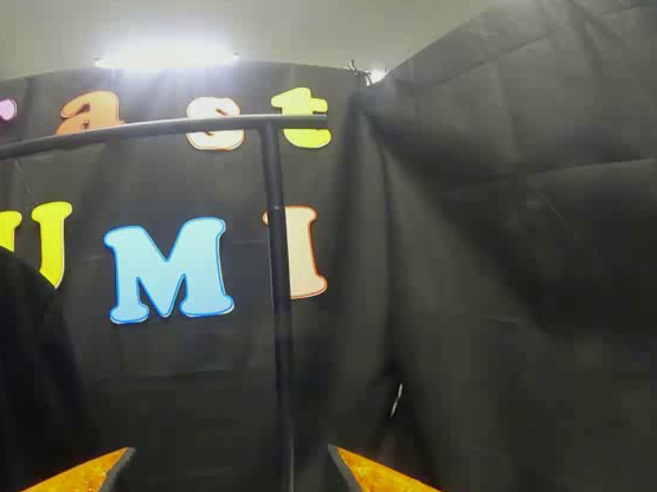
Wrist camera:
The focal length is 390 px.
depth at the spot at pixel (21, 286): 36.2 cm
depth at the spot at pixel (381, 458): 111.0 cm
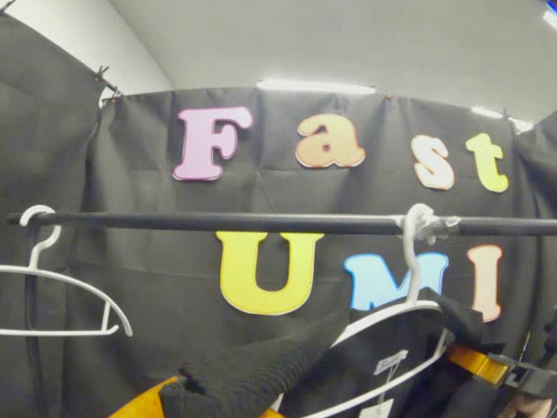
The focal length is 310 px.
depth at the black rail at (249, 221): 26.8 cm
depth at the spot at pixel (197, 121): 107.0 cm
